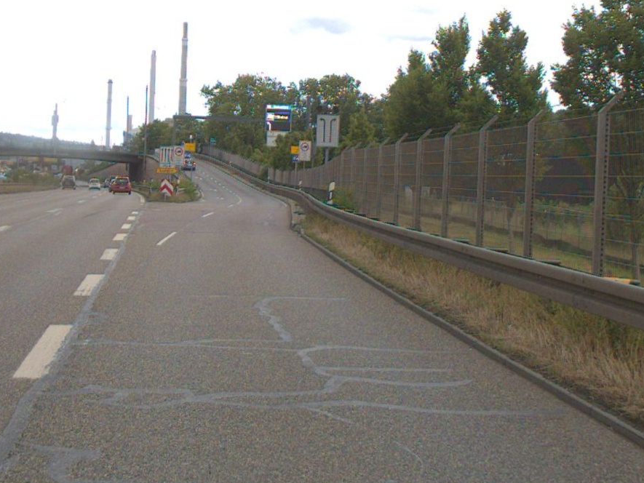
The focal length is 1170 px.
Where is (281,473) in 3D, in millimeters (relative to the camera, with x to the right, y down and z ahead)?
(-212, 1128, 6078)

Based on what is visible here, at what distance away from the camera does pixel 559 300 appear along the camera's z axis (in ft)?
39.5

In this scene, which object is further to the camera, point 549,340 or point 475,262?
point 475,262

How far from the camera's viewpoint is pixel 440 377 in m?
9.04

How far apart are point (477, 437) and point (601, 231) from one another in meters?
5.80

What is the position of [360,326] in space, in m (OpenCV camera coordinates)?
(0.38, 0.81, 11.97)

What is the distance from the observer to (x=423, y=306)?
44.4 feet

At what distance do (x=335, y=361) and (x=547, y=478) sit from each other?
11.9ft

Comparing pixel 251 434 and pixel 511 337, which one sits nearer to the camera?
pixel 251 434

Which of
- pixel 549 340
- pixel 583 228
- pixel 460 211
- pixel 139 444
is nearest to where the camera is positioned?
pixel 139 444

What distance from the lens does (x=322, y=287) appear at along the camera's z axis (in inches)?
639

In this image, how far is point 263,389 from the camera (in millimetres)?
8242

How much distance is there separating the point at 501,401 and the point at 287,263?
1219cm

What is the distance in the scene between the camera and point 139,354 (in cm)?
953

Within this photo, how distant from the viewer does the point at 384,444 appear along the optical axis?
6746 millimetres

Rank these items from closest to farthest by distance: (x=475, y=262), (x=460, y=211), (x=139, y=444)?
(x=139, y=444) → (x=475, y=262) → (x=460, y=211)

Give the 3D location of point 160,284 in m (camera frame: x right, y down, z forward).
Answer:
(-2.22, 0.57, 16.03)

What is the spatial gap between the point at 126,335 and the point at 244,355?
4.73 ft

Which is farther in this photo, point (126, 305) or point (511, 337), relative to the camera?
point (126, 305)

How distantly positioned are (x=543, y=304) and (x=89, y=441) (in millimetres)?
6317

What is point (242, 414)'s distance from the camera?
7.43m

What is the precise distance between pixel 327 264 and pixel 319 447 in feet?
45.6

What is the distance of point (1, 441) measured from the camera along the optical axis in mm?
6436
